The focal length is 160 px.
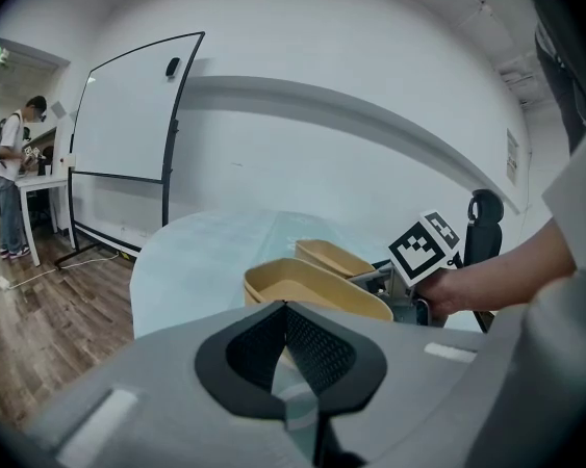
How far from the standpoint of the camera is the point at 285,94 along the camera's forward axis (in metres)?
0.774

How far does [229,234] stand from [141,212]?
1191mm

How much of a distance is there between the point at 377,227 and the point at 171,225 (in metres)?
1.173

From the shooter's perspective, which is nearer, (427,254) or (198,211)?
(427,254)

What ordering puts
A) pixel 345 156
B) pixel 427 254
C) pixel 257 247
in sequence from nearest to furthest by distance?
pixel 427 254 → pixel 257 247 → pixel 345 156

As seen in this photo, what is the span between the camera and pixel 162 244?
0.287 m

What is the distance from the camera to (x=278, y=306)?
10.0cm

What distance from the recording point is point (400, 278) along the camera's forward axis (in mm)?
183

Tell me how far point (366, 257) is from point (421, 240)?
0.351 m

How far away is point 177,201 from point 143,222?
0.426 m

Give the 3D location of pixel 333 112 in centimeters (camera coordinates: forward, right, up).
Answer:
(82.3, 26.5, 76.3)

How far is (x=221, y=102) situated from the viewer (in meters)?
0.773

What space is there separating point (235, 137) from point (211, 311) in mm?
1014

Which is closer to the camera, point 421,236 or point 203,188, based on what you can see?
point 421,236

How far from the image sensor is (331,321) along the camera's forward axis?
0.262 feet

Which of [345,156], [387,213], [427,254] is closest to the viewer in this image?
[427,254]

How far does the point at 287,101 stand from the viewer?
2.608ft

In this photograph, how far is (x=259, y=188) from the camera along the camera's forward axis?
37.86 inches

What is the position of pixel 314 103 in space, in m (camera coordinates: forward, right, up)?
(0.803, 0.146, 0.818)

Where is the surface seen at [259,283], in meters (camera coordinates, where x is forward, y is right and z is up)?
(0.212, -0.046, -0.069)

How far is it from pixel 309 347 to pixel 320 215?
3.200 feet

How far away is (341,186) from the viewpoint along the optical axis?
97.0 cm
